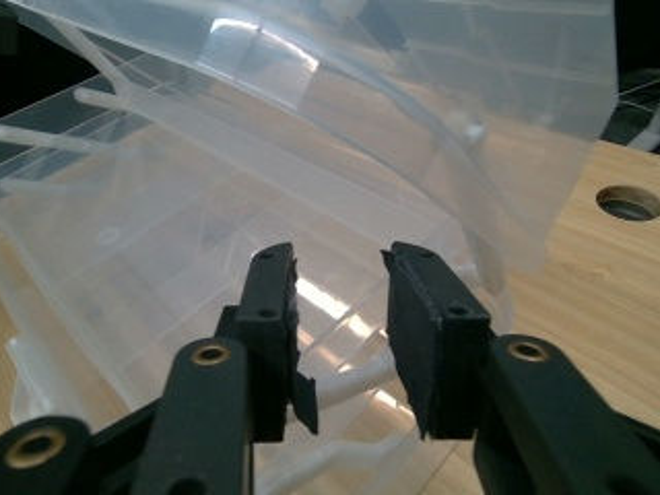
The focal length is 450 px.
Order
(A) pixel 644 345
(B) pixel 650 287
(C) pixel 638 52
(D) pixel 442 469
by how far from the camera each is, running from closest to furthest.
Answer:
(D) pixel 442 469 → (A) pixel 644 345 → (B) pixel 650 287 → (C) pixel 638 52

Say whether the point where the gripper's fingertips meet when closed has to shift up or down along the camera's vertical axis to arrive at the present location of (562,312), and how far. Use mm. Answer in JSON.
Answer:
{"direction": "down", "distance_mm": 38}

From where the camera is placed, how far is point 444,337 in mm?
75

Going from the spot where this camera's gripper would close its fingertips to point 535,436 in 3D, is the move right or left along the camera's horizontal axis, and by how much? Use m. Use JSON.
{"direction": "right", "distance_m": 0.023}

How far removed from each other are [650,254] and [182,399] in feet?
1.308

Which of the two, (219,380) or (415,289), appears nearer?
(219,380)

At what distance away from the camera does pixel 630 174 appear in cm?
42.6

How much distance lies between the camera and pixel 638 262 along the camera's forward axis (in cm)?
35.2

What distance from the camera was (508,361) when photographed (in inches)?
2.70

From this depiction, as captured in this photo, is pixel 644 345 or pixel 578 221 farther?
pixel 578 221

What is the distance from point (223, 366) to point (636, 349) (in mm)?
321

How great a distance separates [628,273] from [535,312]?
0.082 meters

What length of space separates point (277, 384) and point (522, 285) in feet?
1.020

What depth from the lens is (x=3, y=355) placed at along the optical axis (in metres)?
0.348

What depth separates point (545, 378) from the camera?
6.5 centimetres

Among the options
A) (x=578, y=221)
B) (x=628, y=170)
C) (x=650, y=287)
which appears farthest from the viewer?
(x=628, y=170)

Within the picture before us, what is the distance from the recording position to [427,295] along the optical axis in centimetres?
8.3

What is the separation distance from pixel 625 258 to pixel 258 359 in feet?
1.207

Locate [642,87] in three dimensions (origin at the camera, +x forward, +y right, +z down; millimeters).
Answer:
(1727, 1158, -595)

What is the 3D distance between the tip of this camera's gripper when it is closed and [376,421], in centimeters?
19.5

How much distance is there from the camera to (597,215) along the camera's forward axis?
0.393 metres

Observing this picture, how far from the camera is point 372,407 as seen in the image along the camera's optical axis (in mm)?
286

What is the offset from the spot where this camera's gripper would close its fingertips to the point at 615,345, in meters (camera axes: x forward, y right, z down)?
(0.192, 0.185, 0.056)

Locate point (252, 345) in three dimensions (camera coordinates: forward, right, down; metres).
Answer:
(0.076, -0.013, 0.017)

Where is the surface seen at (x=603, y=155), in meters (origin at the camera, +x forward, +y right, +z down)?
(0.450, 0.265, -0.089)
